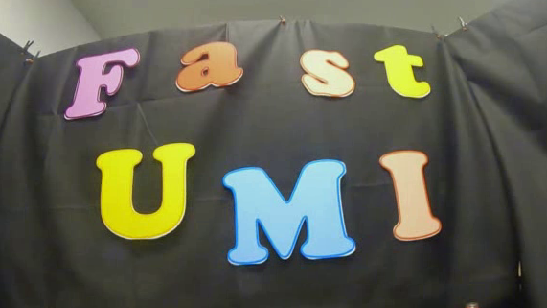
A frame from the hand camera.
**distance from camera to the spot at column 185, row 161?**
Approximately 901 millimetres.

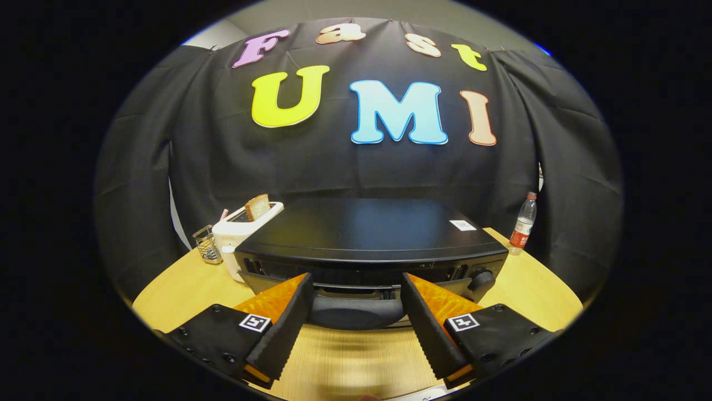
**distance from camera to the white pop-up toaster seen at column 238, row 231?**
Approximately 270 millimetres.

